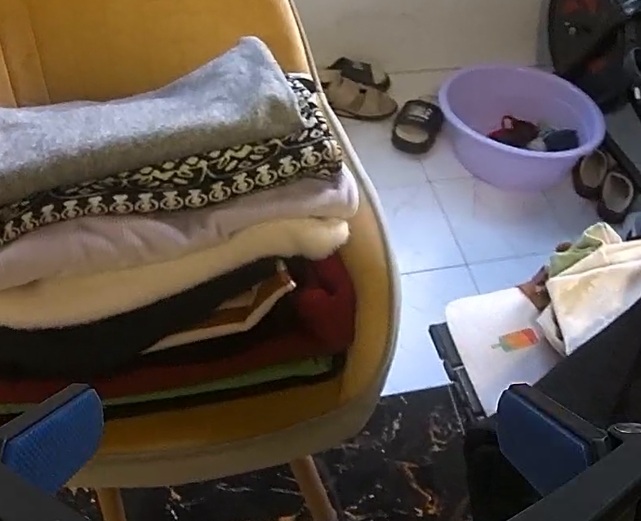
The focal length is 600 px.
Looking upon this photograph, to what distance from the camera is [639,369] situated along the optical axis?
48.7cm

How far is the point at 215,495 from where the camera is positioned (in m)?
1.01

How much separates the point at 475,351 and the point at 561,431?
1.796ft

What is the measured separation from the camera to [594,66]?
1.59 metres

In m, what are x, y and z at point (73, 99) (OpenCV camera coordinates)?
(-0.342, -0.222, 0.775)

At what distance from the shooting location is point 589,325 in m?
0.58

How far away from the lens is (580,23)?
1582 millimetres

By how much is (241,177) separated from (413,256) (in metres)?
0.91

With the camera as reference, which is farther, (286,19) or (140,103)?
(286,19)

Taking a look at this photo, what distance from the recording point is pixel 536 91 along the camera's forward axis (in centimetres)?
169.9

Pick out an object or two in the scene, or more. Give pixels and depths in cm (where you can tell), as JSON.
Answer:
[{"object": "exercise bike", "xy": [640, 2], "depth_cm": 132.2}, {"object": "purple basin", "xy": [522, 133]}, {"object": "yellow chair", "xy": [134, 11], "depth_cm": 73.4}]

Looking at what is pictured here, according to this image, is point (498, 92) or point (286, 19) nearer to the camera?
point (286, 19)

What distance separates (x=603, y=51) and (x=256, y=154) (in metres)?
1.39

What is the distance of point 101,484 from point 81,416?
59.7 cm

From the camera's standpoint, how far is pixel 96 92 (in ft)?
2.54

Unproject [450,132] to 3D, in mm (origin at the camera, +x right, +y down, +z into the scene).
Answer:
(357, -348, 1621)

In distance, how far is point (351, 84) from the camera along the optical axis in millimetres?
1794
